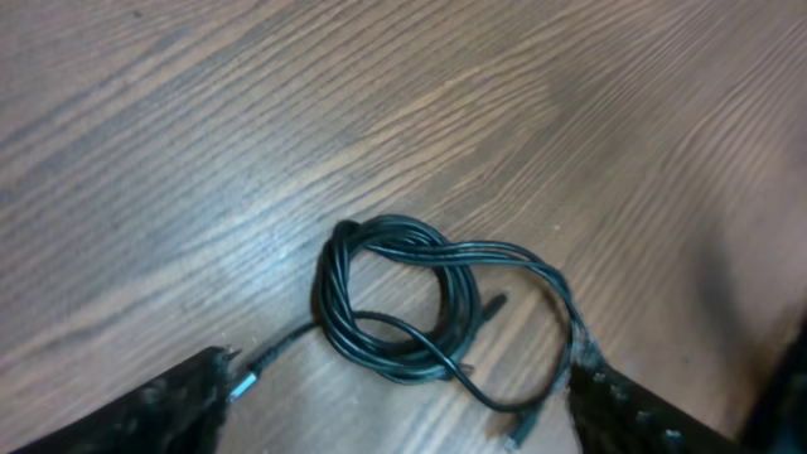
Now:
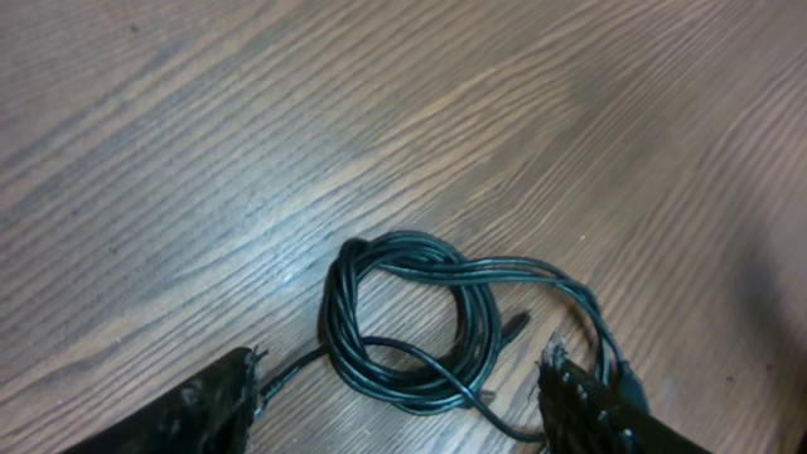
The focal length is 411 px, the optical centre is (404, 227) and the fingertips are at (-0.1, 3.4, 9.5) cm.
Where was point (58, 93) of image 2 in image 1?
[63, 73]
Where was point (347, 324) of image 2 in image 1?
[340, 299]
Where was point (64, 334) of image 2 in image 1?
[67, 303]
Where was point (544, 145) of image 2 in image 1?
[523, 141]
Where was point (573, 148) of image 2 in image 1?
[550, 144]
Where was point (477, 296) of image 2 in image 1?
[459, 277]
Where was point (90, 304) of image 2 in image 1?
[92, 275]
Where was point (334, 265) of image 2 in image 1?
[328, 245]
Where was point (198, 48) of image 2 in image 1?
[199, 36]
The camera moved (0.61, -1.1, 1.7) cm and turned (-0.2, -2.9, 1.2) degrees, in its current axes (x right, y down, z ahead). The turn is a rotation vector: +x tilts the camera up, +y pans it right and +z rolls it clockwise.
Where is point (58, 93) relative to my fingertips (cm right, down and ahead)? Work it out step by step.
Same point in image 1: (63, 73)
Lens distortion: small
Corrected for the turn = (63, 73) rotated by (0.2, 2.9, -1.2) degrees = (93, 84)
Shift in x = 93 - 58 = 35 px
Pixels from centre = 93 - 404 = -311 px
Depth = (focal length · move right - pixels from centre · move ahead) / shift = (411 · 0.61 - (-311) · 1.7) / 35 = (250.71 - (-528.7)) / 35 = 779.41 / 35 = 22.3 cm
Right of the camera ≈ -19.0 cm
Down from the camera ≈ -7.4 cm
From the fingertips = (right, down, depth) - fingertips = (-19.0, -7.4, 22.3) - (-0.1, 3.4, 9.5) = (-18.9, -10.8, 12.8) cm
If I closed now, would that point be between the fingertips? no
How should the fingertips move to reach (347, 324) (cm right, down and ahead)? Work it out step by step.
Same point in image 1: (340, 299)
Lens distortion: small
Corrected for the turn = (340, 299) rotated by (0.2, 2.9, -1.2) degrees = (363, 298)
Shift in y = 298 - 324 = -26 px
Pixels from centre = 298 - 227 = 71 px
Depth = (focal length · move down - pixels from centre · move ahead) / shift = (411 · (-1.1) - 71 · 1.7) / (-26) = (-452.1 - 120.7) / (-26) = -572.8 / (-26) = 22.0 cm
Right of the camera = (x - centre x) · depth / focal length = (347 - 404) · 22.0 / 411 = -3.1 cm
Down from the camera = (y - centre y) · depth / focal length = (324 - 227) · 22.0 / 411 = 5.2 cm
From the fingertips = (right, down, depth) - fingertips = (-3.1, 5.2, 22.0) - (-0.1, 3.4, 9.5) = (-3.0, 1.8, 12.5) cm
If I closed now, would that point be between the fingertips? no
